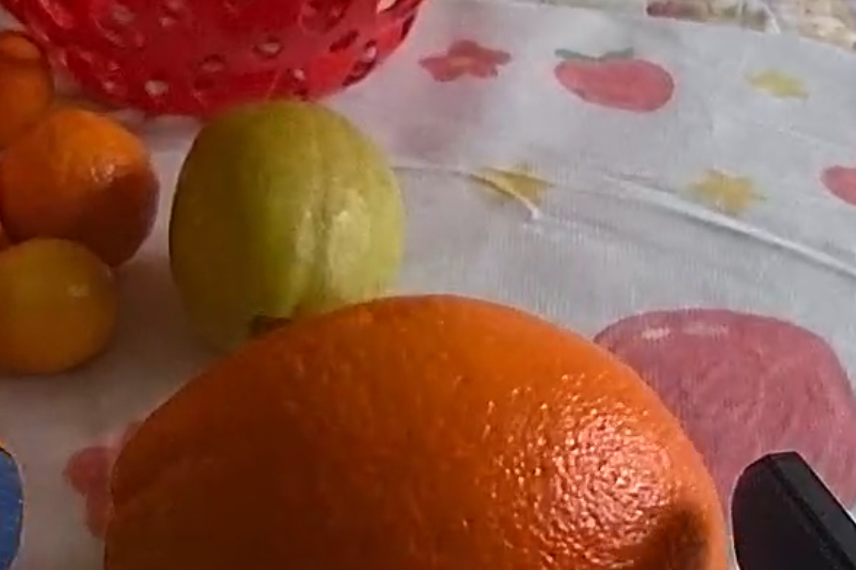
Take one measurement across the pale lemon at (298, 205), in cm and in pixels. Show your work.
Physical size ≈ 5.5 cm
Edge pixels: (169, 252), (393, 171)
Size in pixels = √((393 − 169)² + (252 − 171)²) = 238 px
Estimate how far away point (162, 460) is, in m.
0.119
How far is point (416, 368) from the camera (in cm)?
11.4
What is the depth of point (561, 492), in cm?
10.3
